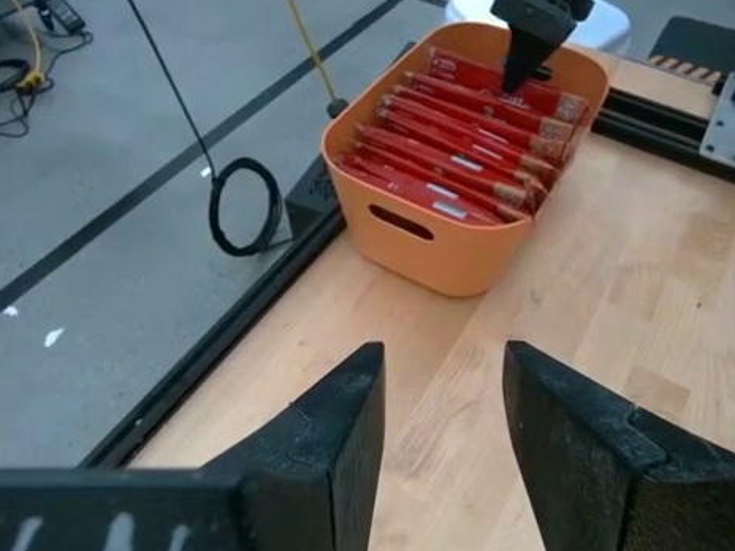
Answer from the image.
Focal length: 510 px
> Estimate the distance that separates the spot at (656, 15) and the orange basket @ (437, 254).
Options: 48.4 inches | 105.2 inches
105.2 inches
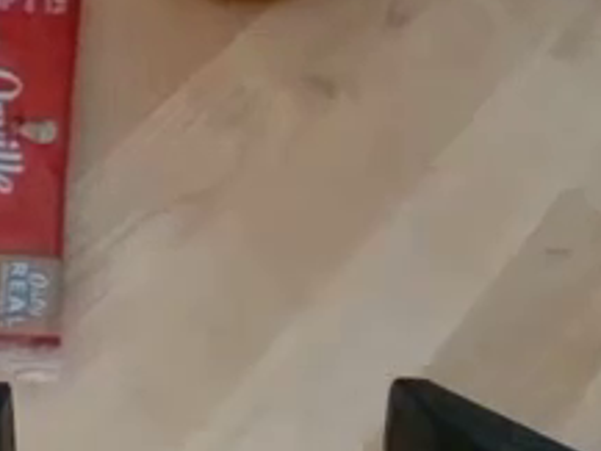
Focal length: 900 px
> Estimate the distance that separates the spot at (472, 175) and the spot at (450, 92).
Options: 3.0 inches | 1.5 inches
1.5 inches
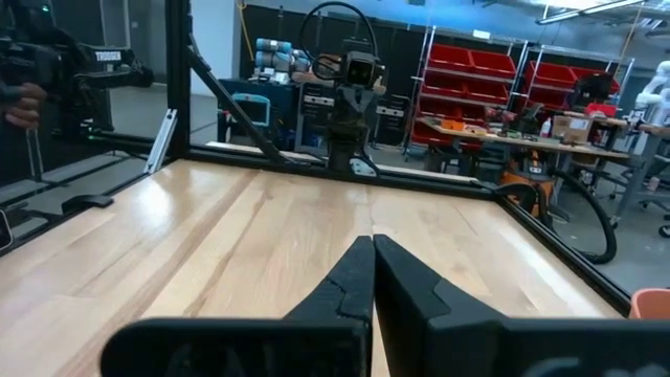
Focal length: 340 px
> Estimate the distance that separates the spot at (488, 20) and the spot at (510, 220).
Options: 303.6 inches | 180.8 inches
180.8 inches
